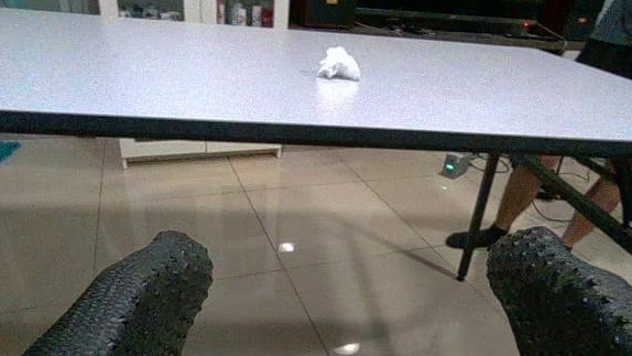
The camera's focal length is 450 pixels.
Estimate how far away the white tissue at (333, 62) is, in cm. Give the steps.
Physical size ≈ 4.8 cm
Edge pixels: (320, 61), (357, 64)
Size in the image = √((357 − 320)² + (64 − 61)²) = 37 px
Depth = focal length × physical size ÷ size in the image = 450 × 4.8 ÷ 37 = 58.4 cm
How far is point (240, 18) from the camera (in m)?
1.576
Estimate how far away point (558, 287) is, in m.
0.081
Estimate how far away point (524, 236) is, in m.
0.096
